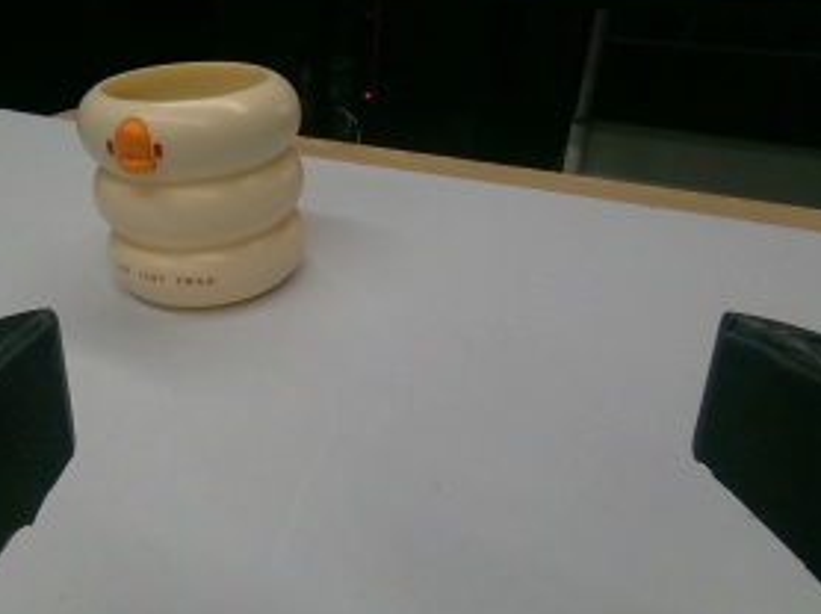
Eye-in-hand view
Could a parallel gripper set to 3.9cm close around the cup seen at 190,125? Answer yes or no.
no
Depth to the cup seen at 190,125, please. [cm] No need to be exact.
roughly 26cm
